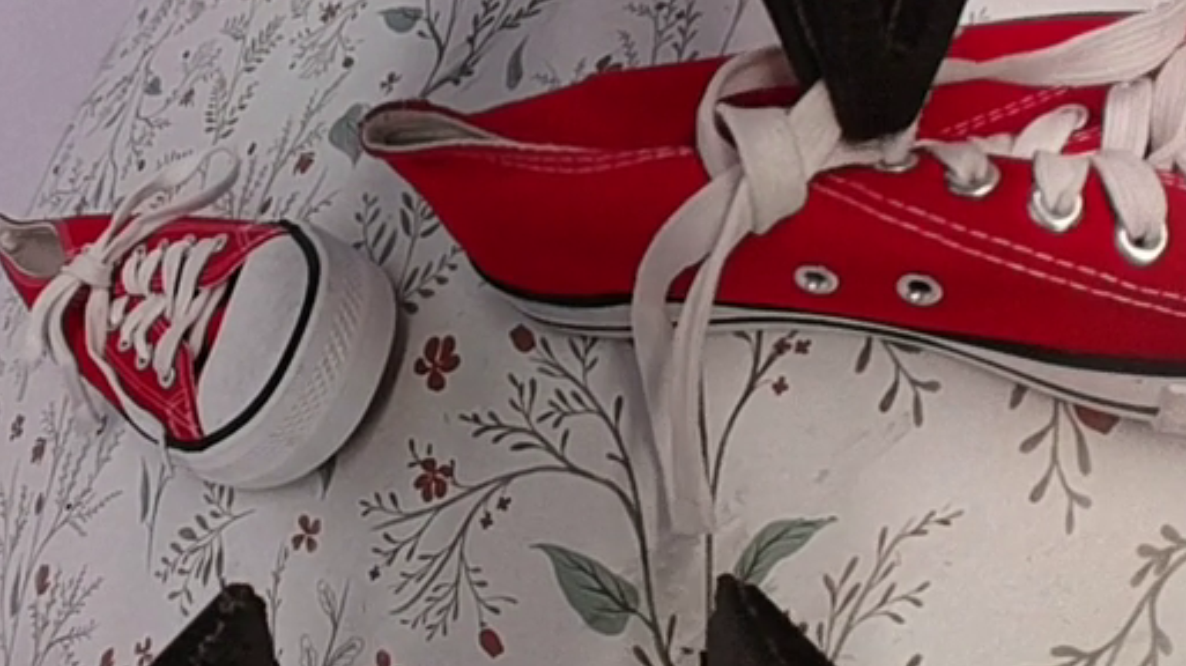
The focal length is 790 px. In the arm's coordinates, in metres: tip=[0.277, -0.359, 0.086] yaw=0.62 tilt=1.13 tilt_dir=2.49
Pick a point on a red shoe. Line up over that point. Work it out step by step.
Red shoe: at (234, 341)
Going straight down, the gripper lands at: (692, 648)
Offset right in the image ≈ -0.109 m
Offset up in the image ≈ 0.085 m
Image right, in the arm's axes = (cos(yaw), sin(yaw)) = (cos(0.62), sin(0.62)) = (0.814, 0.581)
Image up, in the arm's axes = (-sin(yaw), cos(yaw)) = (-0.581, 0.814)
Move = offset right × image right + offset up × image up = -0.109 × (0.814, 0.581) + 0.085 × (-0.581, 0.814) = (-0.138, 0.006) m
New position = tip + move = (0.277, -0.359) + (-0.138, 0.006) = (0.139, -0.353) m
Distance to move = √((-0.138)² + 0.006²) = 0.138 m
Lined up before the move (within 0.02 m)? 0.138 ≥ 0.02, so no
